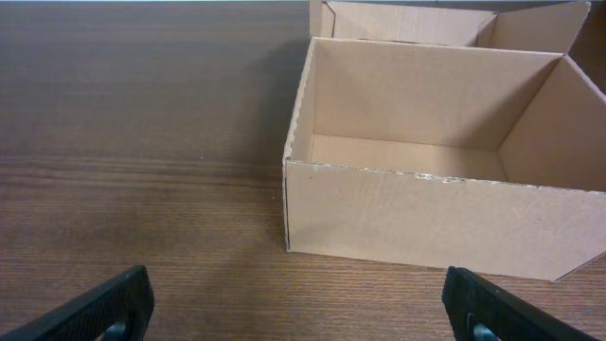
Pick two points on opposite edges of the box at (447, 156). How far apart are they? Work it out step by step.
Real size ~ 16.9 cm
Endpoints: (440, 267), (455, 46)
Size in pixels = sqrt((455 - 440)**2 + (267 - 46)**2) = 222 px
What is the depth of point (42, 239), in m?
0.24
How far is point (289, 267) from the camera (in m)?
0.23
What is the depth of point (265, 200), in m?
0.27
